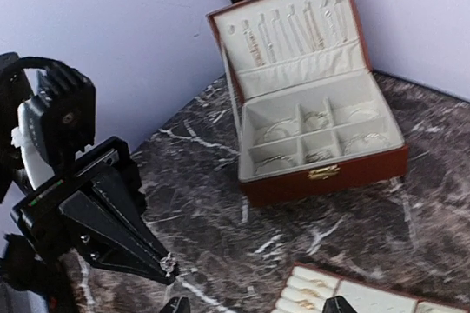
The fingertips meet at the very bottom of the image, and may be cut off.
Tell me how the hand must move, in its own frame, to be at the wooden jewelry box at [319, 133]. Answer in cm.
Right by 9.4 centimetres, down by 6.7 centimetres and forward by 35.6 centimetres.

